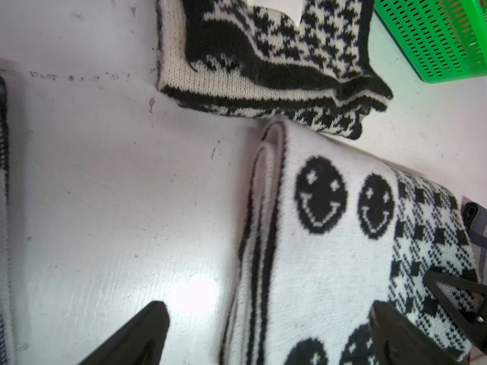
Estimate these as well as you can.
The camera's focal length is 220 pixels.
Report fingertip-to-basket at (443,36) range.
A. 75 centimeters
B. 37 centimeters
B
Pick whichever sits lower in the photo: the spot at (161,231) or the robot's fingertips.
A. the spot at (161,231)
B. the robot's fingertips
B
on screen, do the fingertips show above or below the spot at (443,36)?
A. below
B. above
A
